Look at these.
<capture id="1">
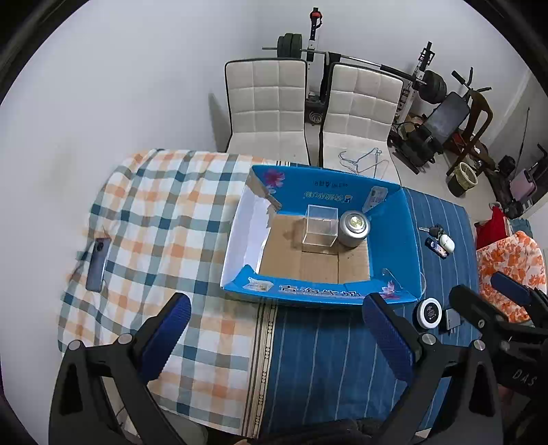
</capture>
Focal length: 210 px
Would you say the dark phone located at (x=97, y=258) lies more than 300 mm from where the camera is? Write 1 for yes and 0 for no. 1
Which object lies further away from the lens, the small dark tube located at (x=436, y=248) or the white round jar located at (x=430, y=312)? The small dark tube, it's more distant.
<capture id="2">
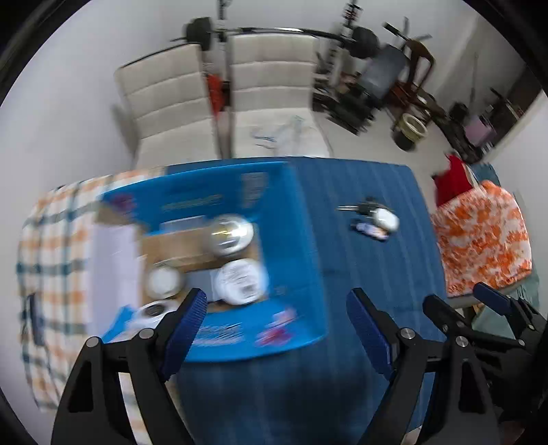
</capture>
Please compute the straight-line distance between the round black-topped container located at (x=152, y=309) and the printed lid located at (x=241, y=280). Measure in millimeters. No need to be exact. Best guess: 151 mm.
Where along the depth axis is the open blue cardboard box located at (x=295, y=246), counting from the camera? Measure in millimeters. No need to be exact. 273 mm.
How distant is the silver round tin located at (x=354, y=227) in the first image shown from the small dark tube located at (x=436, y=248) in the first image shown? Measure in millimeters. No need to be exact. It's about 273 mm.
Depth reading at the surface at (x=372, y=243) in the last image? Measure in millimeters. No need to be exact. 379 mm from the camera.
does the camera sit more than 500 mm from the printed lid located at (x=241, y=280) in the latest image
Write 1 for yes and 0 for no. 0
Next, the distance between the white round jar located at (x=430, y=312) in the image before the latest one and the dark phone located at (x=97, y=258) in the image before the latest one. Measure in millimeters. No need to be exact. The distance is about 851 mm.
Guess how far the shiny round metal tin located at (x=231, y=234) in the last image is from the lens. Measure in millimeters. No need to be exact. 302 mm from the camera.
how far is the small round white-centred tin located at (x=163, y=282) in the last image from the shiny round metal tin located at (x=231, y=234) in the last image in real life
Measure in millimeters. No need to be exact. That's roughly 141 mm.
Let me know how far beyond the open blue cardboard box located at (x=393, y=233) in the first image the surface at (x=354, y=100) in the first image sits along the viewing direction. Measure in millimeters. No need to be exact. Roughly 482 mm.
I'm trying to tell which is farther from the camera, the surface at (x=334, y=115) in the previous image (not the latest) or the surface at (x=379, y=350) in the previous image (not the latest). The surface at (x=334, y=115) in the previous image (not the latest) lies farther out.
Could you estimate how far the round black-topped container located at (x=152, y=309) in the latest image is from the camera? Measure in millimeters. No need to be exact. Its depth is about 267 mm.
